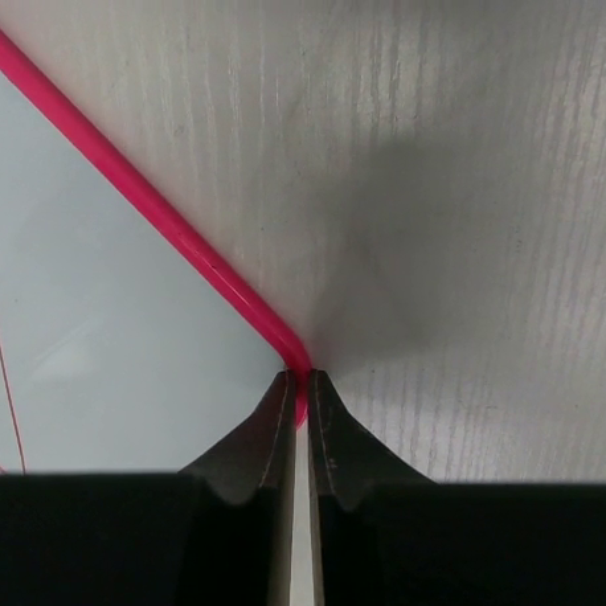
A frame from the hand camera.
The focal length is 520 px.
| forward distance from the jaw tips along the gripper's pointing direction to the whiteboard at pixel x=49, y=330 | 2.6 cm |
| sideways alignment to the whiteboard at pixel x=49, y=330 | 8.4 cm to the left |
